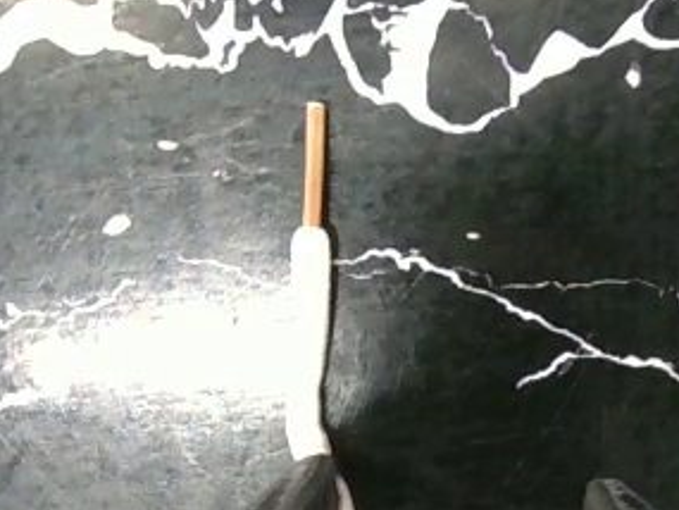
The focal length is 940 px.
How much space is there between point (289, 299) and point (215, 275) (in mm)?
12

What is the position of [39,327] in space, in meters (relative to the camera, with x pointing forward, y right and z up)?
(0.160, -0.049, -0.012)

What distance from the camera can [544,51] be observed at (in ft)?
0.467

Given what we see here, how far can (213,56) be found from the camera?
151 millimetres

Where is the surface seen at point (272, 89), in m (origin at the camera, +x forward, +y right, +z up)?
(0.150, -0.010, 0.025)

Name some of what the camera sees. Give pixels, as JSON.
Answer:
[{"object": "copper-tipped lace", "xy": [306, 308]}]

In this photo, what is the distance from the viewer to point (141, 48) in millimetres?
153

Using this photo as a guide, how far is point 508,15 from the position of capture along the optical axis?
143 millimetres

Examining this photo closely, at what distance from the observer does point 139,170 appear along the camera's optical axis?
0.155 m

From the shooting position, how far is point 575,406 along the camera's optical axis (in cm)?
14.6

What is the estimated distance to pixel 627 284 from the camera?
0.468ft

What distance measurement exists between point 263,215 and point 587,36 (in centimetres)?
5.7

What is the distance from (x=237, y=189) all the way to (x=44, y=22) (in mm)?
39

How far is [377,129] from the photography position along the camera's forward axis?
148 millimetres

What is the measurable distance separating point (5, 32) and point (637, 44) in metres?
0.097
